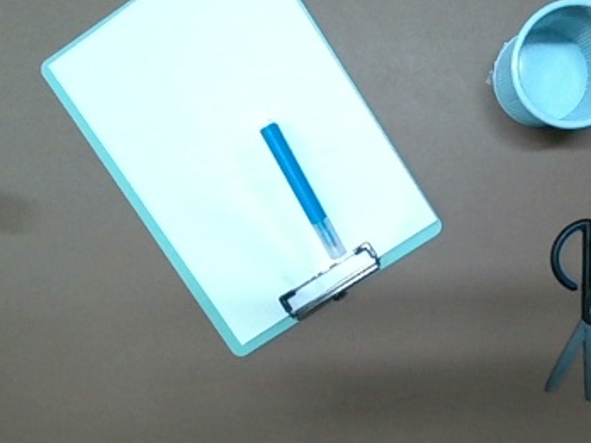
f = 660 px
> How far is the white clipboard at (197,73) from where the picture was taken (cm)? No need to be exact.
59 centimeters
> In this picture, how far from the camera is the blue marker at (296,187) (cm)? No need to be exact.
57 centimeters
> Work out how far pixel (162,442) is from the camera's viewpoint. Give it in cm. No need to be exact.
62 centimeters
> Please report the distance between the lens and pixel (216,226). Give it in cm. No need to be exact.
60 centimeters
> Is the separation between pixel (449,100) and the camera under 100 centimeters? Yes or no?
Yes
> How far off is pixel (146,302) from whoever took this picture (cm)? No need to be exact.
61 centimeters
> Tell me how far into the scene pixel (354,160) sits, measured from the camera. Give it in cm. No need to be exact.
57 centimeters
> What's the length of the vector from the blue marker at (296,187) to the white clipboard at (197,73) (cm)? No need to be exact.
13 centimeters
